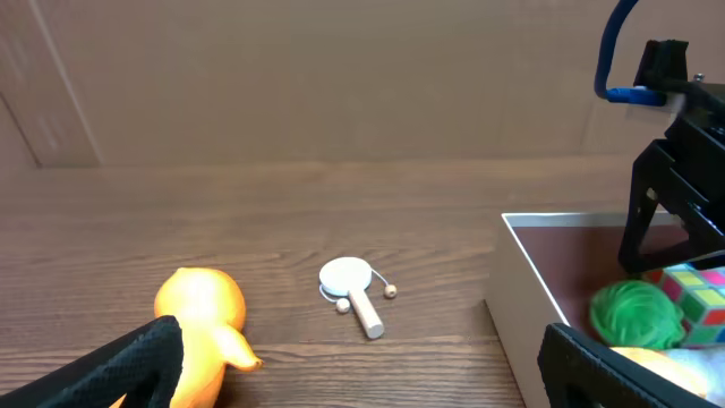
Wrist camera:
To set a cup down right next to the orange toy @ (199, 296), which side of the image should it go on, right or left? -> Left.
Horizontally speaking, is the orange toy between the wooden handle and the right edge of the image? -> No.
